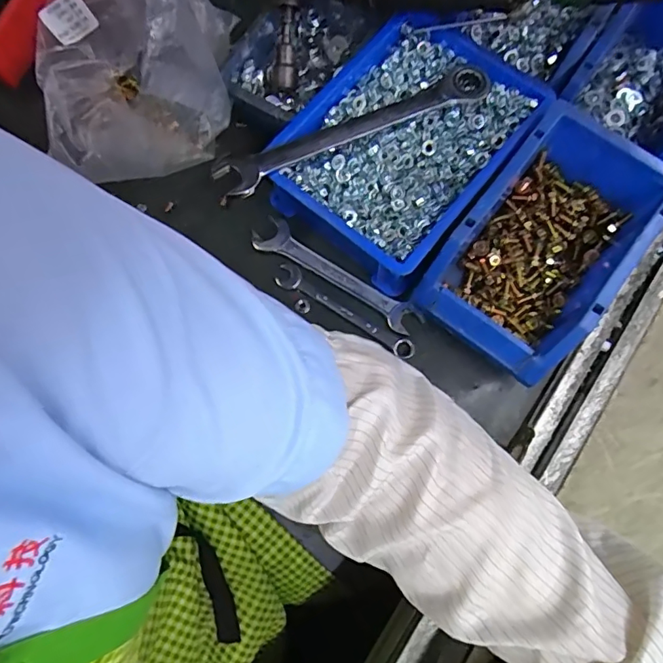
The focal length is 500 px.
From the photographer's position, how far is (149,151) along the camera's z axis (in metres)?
0.425

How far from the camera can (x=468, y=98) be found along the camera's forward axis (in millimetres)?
405

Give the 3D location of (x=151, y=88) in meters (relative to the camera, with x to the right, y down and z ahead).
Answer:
(-0.125, -0.169, 0.350)

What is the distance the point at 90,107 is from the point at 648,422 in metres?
0.516

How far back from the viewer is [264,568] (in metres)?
0.513

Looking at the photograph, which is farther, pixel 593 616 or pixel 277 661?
pixel 277 661

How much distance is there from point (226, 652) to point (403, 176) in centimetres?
49.0

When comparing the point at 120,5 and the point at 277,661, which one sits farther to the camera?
the point at 277,661

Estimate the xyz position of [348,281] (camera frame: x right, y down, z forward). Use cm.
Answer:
(1.4, -4.2, 42.0)

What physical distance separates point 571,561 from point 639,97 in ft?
1.313

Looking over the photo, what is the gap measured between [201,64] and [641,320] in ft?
1.342

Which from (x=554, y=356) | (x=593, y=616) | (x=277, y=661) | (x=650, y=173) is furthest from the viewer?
(x=277, y=661)

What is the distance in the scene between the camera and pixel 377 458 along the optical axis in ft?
0.783

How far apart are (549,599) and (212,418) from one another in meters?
0.191

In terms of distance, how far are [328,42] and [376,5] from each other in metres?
0.077

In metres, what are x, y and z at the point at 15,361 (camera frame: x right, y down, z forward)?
(-0.077, 0.007, 0.122)

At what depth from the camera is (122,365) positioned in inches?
5.70

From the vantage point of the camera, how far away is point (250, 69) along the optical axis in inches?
17.11

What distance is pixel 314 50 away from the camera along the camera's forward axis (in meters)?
0.458

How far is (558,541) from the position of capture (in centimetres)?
25.0

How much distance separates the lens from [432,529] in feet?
0.797

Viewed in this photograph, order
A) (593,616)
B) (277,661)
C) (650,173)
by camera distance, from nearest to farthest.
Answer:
(593,616) < (650,173) < (277,661)
